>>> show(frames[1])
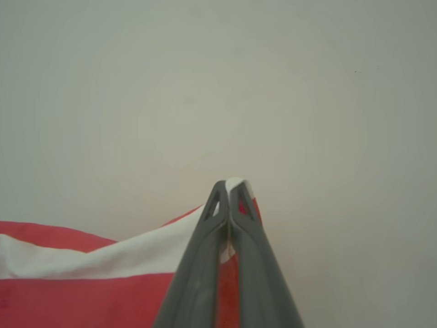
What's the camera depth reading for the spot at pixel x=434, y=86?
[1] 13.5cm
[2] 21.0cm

[2] 21.0cm

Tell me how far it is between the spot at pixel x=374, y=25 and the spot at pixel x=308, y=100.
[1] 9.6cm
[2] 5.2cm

[1] 9.6cm

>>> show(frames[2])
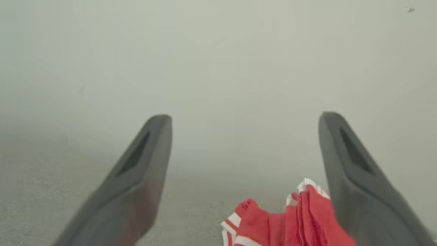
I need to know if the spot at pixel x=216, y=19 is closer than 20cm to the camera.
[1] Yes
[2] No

[2] No

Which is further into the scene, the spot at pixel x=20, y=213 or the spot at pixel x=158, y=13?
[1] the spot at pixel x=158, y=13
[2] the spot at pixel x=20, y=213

[1] the spot at pixel x=158, y=13

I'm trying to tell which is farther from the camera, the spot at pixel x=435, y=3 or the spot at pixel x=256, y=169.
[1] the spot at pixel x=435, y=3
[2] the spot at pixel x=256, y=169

[2] the spot at pixel x=256, y=169

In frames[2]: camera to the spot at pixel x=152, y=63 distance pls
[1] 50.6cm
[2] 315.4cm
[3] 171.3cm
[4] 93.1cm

[1] 50.6cm

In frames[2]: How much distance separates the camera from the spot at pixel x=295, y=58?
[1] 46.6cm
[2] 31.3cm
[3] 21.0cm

[1] 46.6cm

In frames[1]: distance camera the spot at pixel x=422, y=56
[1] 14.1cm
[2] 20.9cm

[2] 20.9cm

